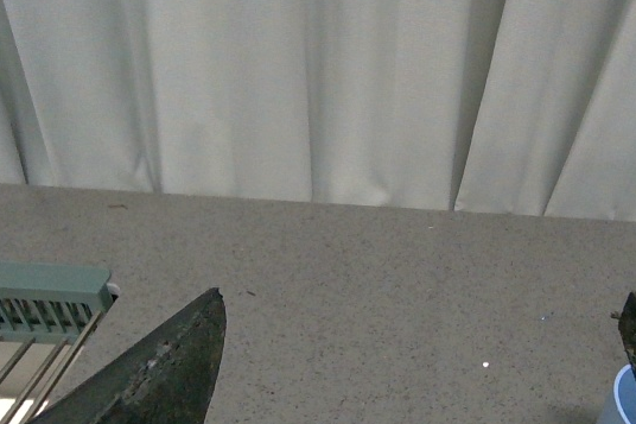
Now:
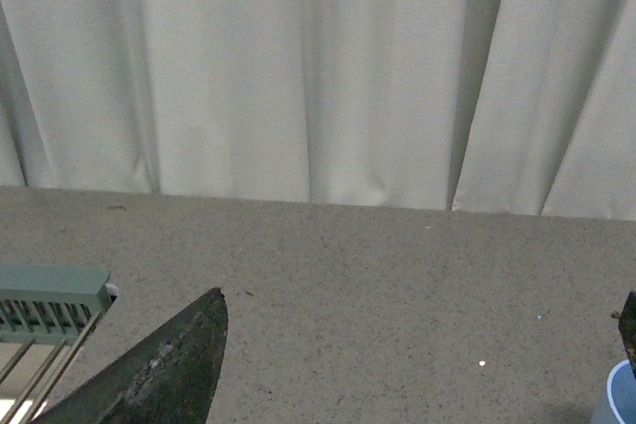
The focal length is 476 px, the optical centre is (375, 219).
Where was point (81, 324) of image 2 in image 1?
[81, 324]
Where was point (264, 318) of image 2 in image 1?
[266, 318]
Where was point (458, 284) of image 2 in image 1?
[461, 285]
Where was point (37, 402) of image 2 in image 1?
[38, 401]
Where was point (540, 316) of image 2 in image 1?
[543, 317]
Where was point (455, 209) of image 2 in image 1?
[457, 209]
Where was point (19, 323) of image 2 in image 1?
[19, 322]
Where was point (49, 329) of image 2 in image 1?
[49, 328]
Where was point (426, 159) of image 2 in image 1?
[429, 159]
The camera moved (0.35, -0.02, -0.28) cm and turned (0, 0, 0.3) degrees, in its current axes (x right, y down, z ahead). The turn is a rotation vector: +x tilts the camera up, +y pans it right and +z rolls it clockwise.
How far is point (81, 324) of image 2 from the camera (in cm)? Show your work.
Match in image 1: (81, 324)
Lens distortion: small
With the camera's turn undone = (81, 324) rotated by (0, 0, -0.3) degrees = (82, 326)
Parallax in y = 326 - 324 = 2 px, too small to triangulate
Depth ≈ 50.1 cm
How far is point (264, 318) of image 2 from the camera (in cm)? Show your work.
Match in image 1: (266, 318)
Lens distortion: small
With the camera's turn undone = (266, 318) rotated by (0, 0, -0.3) degrees = (267, 319)
Parallax in x = 267 - 264 = 3 px, too small to triangulate
Depth ≈ 46.8 cm
